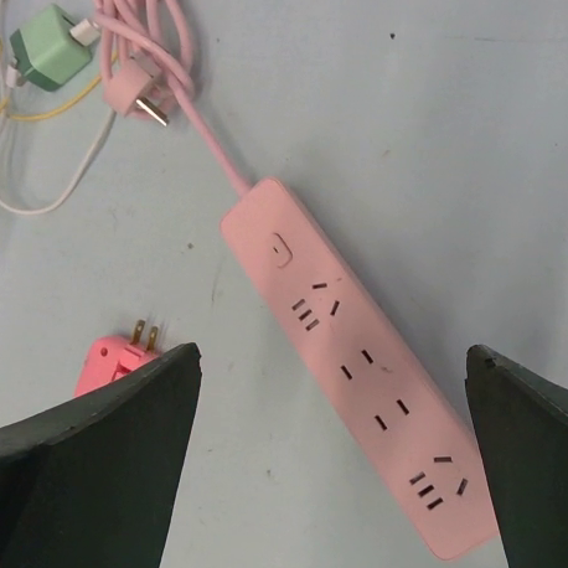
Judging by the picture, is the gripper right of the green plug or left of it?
right
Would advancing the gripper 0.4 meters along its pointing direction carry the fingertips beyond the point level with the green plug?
yes
